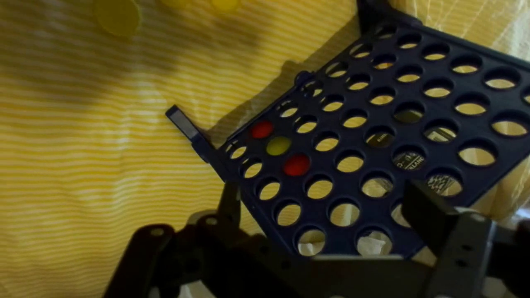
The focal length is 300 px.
What distance is the yellow disc at [116, 13] from the camera at?
Answer: About 23.6 cm
What depth would a depth sensor at the camera report for the red disc at [297, 164]?
Answer: About 28.0 cm
Jaw opening for the red disc at [297, 164]?
Answer: About 2.5 cm
